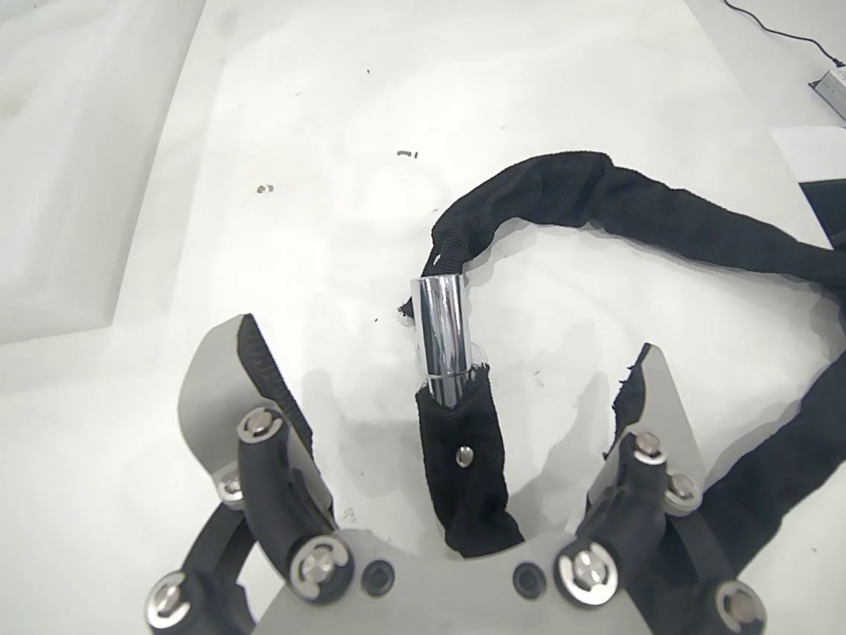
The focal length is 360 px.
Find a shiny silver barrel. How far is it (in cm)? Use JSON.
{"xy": [444, 356], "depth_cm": 11.8}
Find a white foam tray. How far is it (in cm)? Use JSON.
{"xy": [94, 42], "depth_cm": 20.0}
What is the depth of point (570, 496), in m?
0.131
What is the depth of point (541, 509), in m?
0.130
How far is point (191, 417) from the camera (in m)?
0.084
